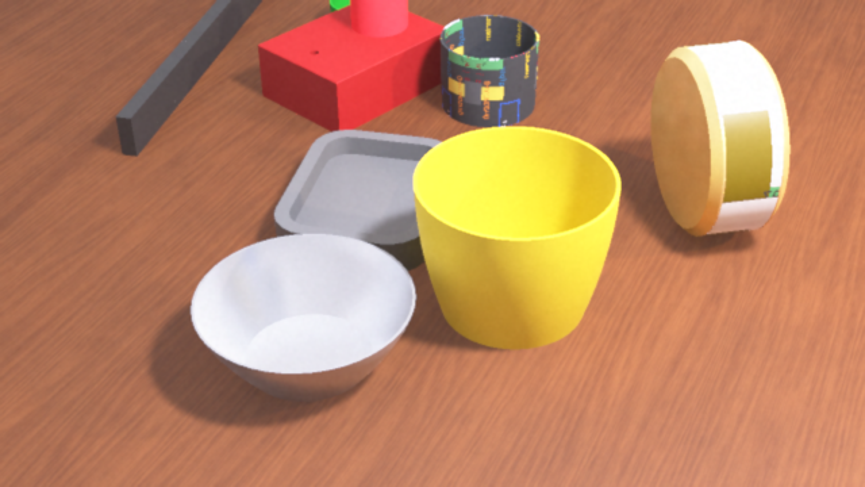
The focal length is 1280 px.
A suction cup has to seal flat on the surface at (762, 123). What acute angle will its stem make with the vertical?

52°

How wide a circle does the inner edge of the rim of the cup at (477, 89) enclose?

5 centimetres

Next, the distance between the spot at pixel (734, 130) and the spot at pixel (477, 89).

16 centimetres

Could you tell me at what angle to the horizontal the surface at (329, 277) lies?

58°

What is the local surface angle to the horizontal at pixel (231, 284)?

62°

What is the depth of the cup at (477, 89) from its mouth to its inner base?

4 centimetres

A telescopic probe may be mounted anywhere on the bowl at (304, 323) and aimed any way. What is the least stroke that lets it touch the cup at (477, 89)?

15 centimetres

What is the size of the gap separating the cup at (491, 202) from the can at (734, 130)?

5 centimetres

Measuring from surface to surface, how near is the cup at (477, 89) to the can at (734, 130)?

8 centimetres

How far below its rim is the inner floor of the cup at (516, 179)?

6 centimetres

